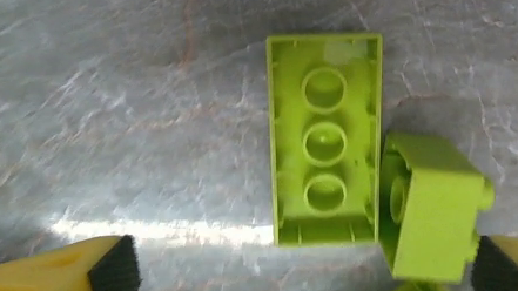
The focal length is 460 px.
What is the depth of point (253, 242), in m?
0.153
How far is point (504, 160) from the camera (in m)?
0.150
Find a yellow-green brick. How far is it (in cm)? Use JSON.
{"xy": [435, 193], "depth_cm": 11.8}
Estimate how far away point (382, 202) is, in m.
0.144
